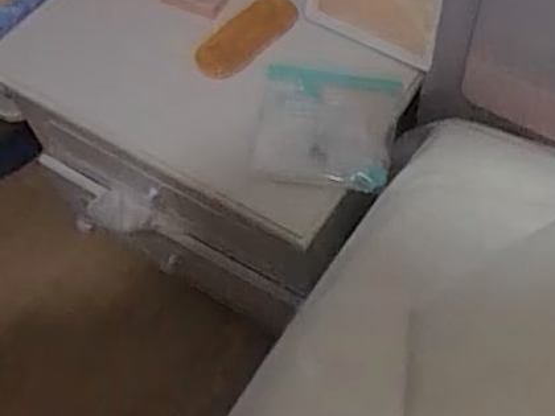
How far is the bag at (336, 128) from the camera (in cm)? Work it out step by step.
Opposite edges: (257, 117), (394, 136)
True size ≈ 16.4 cm
Size in the image = √((394 − 257)² + (136 − 117)²) = 138 px
Focal length ≈ 770 px
Depth = focal length × true size / size in the image = 770 × 16.4 / 138 = 91.5 cm
